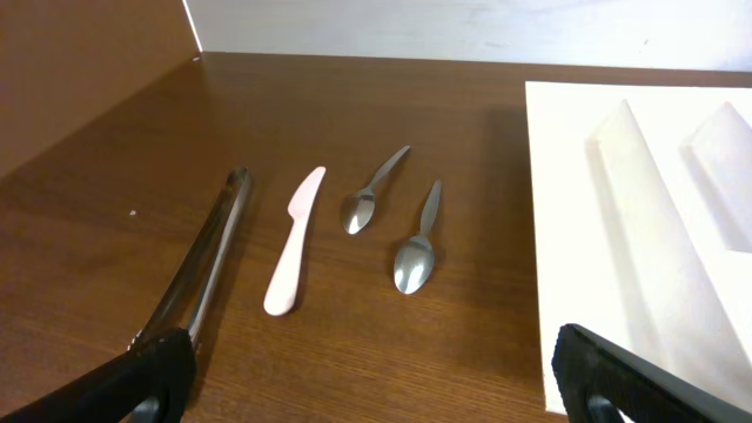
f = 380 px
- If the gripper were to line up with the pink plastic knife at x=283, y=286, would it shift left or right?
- left
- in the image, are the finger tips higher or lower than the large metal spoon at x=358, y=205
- lower
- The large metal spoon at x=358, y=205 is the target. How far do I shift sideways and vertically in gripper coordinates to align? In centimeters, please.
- 1.5 centimeters left, 6.6 centimeters down
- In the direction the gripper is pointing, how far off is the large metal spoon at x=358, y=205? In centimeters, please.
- about 22.5 centimeters
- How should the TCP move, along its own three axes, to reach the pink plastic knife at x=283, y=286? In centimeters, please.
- 6.7 centimeters left, 9.7 centimeters down, 15.4 centimeters forward
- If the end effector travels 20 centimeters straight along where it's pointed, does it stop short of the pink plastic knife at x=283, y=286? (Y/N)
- N
